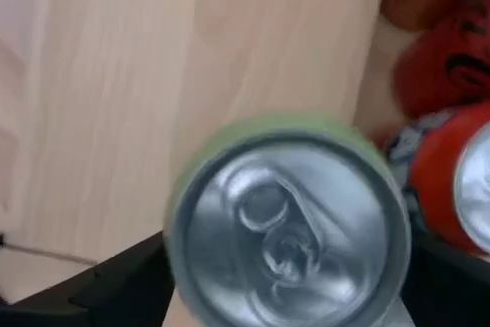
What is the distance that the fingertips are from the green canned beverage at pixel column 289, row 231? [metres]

0.028 metres

